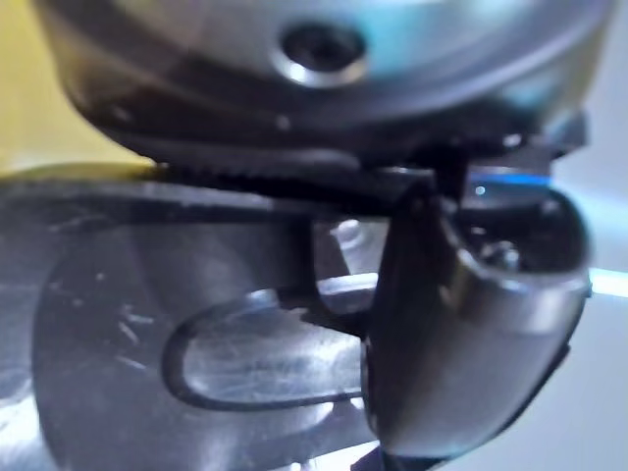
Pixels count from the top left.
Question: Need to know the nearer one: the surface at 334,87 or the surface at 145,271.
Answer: Comparing the surface at 334,87 with the surface at 145,271, the nearer to the camera is the surface at 334,87.

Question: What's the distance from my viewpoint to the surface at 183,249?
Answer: The image puts the surface at 183,249 at a depth of 3.5 inches.

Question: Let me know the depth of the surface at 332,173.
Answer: The surface at 332,173 has a depth from the camera of 2.5 inches.

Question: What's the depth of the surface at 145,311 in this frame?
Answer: In camera coordinates, the surface at 145,311 has a depth of 3.7 inches.

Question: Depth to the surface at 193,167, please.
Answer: The depth at the surface at 193,167 is 2.5 inches.

